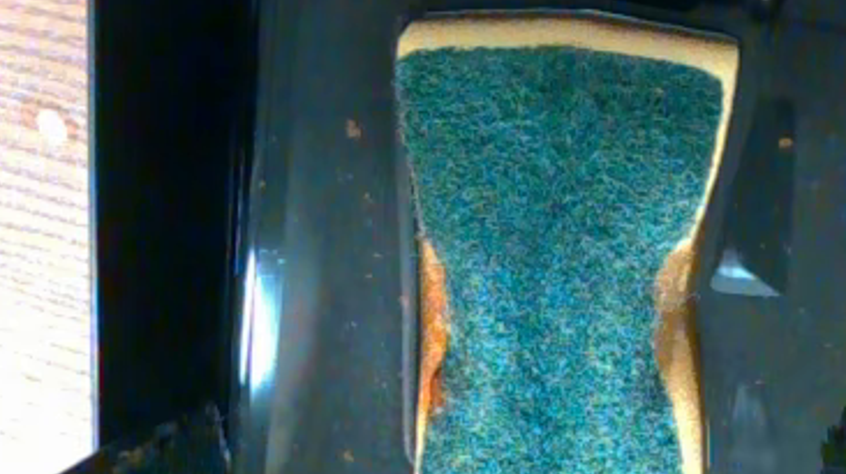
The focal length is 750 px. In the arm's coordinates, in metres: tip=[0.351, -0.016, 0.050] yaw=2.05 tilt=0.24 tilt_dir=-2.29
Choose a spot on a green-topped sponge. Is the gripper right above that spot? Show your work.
Green-topped sponge: at (555, 292)
Where the gripper would land: (536, 343)
Offset right in the picture ≈ 0.004 m
Offset up in the picture ≈ 0.009 m
Picture right, in the arm's axes = (cos(yaw), sin(yaw)) = (cos(2.05), sin(2.05)) = (-0.461, 0.887)
Picture up, in the arm's axes = (-sin(yaw), cos(yaw)) = (-0.887, -0.461)
Move = offset right × picture right + offset up × picture up = 0.004 × (-0.461, 0.887) + 0.009 × (-0.887, -0.461) = (-0.010, -0.001) m
New position = tip + move = (0.351, -0.016) + (-0.010, -0.001) = (0.341, -0.017) m
Distance to move = √((-0.010)² + (-0.001)²) = 0.010 m
Lined up (within 0.02 m)? 0.010 < 0.02, so yes
